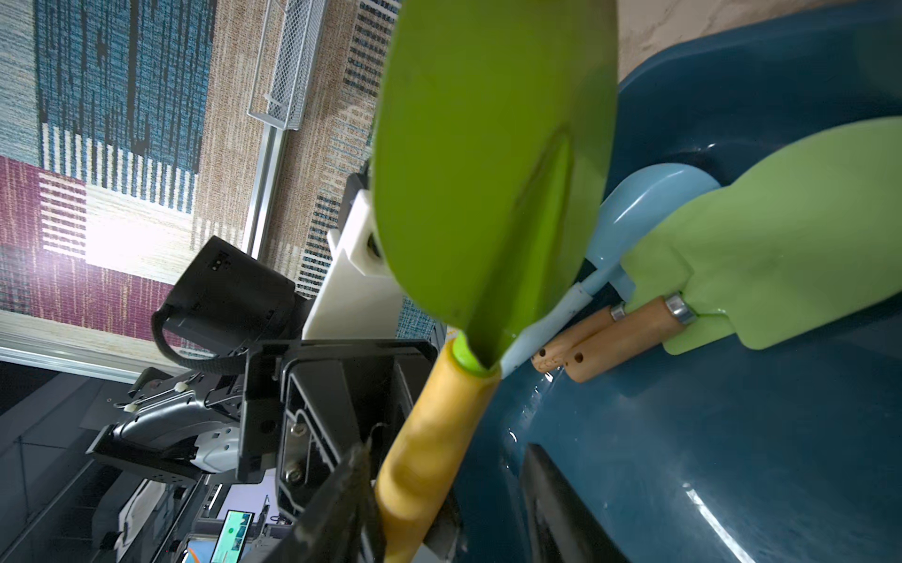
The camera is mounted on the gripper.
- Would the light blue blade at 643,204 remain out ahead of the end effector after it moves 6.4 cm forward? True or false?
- True.
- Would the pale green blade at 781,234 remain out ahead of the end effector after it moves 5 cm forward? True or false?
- True.
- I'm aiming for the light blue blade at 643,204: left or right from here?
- Right!
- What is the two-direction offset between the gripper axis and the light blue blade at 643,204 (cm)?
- Move 13.4 cm to the right and 3.4 cm up.
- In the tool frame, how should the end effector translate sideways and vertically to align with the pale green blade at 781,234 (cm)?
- Aligning the claw with the pale green blade at 781,234 in the tool frame takes 15.6 cm to the right and 3.9 cm up.
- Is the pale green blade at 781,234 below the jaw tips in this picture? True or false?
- False.
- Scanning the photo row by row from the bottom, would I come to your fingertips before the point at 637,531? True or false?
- False.
